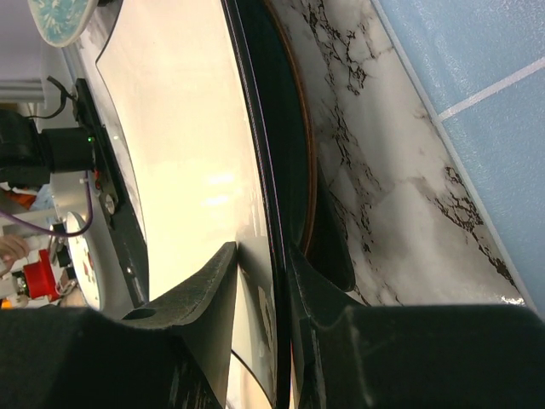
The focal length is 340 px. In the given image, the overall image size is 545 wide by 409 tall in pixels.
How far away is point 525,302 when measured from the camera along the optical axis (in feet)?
0.401

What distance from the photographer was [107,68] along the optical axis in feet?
0.852

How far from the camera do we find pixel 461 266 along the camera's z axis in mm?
140

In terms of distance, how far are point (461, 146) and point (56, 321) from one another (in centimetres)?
13.5

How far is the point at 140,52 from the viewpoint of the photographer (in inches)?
8.05

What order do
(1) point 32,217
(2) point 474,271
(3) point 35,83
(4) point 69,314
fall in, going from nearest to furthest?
1. (4) point 69,314
2. (2) point 474,271
3. (3) point 35,83
4. (1) point 32,217

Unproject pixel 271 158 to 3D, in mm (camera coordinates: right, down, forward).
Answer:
(-1, -17, 118)

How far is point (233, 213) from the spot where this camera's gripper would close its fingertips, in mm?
21

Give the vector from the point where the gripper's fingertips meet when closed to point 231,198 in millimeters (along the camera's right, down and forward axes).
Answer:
(-14, -23, 2)

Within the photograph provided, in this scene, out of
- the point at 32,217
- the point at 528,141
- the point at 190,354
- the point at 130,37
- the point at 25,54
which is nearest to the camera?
the point at 190,354

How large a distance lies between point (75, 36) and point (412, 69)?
310 millimetres

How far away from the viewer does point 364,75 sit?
156 millimetres

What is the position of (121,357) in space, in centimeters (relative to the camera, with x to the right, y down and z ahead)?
(-2.1, 2.1, 4.5)

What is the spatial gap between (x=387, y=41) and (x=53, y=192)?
37.52 inches

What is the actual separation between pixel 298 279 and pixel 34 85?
2.787 feet

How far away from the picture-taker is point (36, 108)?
793 millimetres

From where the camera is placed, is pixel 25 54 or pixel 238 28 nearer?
pixel 238 28

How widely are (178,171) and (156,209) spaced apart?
0.062 metres

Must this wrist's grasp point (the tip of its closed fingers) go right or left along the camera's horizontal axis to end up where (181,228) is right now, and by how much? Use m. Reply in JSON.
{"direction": "left", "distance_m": 0.054}

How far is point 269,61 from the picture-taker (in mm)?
123

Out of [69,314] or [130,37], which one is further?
[130,37]

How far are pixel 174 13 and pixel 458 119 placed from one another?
0.136m

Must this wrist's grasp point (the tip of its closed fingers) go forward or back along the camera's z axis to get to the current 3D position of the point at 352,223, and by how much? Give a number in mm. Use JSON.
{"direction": "forward", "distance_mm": 29}

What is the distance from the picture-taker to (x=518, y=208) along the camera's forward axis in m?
0.115

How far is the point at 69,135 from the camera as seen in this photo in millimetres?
448

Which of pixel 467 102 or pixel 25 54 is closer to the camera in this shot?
pixel 467 102

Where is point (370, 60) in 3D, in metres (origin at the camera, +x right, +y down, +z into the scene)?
(0.044, -0.066, 0.152)
